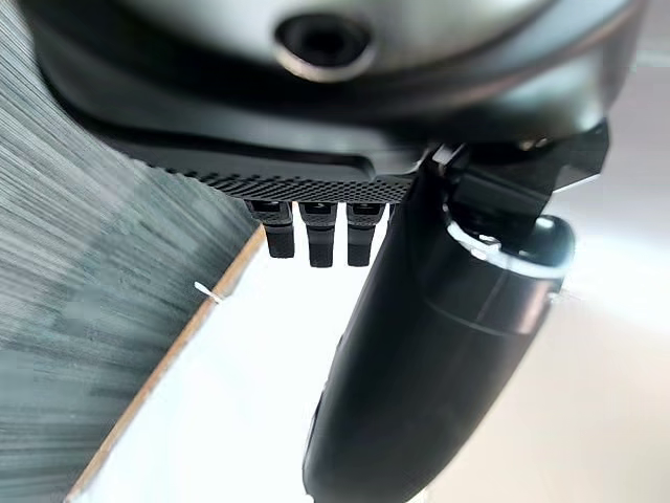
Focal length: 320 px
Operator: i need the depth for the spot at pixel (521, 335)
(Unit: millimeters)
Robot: 68 millimeters
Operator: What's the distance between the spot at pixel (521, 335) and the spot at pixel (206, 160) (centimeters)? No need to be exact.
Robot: 8 centimeters
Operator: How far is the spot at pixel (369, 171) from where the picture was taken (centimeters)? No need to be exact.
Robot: 7 centimeters
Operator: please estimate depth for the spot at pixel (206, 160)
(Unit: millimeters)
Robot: 66 millimeters
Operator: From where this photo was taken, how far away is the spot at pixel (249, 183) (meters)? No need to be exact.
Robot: 0.08 meters
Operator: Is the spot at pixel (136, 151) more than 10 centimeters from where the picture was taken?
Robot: no
